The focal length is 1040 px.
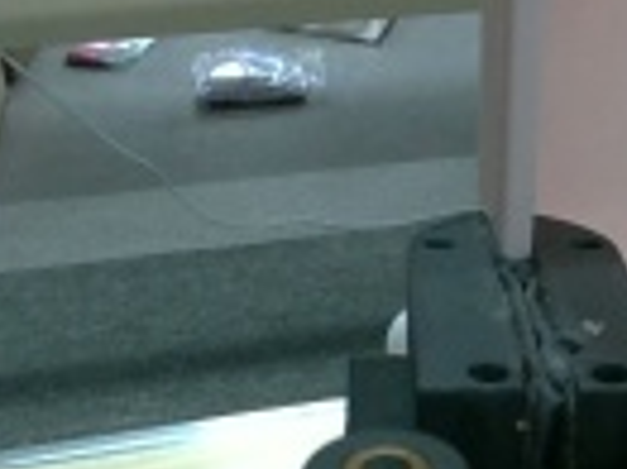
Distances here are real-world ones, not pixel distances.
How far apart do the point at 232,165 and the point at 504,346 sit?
1.756 meters

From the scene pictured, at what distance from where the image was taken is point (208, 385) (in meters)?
1.352

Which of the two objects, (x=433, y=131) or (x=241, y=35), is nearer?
(x=433, y=131)

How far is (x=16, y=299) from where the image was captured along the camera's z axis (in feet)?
5.032

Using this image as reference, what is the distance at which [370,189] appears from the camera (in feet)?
5.695

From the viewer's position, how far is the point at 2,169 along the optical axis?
6.038ft

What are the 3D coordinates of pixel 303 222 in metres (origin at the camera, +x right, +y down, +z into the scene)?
(-0.010, -0.019, 1.663)

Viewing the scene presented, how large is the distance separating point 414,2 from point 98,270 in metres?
0.611

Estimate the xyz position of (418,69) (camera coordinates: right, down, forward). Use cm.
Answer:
(21.9, -33.7, 210.7)

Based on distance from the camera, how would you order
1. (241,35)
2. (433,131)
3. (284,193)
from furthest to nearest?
(241,35) → (433,131) → (284,193)

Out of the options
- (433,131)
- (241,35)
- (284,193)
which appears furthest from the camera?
(241,35)

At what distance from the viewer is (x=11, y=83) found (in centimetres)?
212.2

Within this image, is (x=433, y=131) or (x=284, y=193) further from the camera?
(x=433, y=131)

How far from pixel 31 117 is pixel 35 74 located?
17.7 cm

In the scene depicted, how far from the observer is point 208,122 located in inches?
76.94

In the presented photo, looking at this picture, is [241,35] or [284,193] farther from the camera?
[241,35]

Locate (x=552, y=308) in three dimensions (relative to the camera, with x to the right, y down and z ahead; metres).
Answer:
(0.021, 0.006, 0.088)

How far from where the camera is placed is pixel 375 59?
214.4 cm

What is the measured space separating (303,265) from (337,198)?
19.0 centimetres

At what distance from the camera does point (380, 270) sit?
154.5cm

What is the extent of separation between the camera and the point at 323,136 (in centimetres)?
188.9

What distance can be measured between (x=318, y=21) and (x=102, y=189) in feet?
1.658

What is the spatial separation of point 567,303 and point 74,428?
127.3 centimetres
